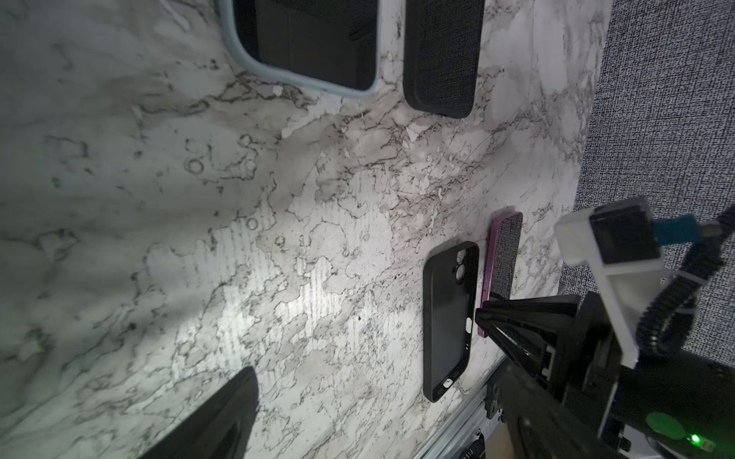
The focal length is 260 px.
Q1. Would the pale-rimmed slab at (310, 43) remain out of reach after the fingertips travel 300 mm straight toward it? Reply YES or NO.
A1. NO

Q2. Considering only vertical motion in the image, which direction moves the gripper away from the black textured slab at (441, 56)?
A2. Down

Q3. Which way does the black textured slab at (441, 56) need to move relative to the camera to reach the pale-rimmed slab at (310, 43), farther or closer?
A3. Closer

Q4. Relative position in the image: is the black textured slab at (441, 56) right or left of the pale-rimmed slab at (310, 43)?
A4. Right

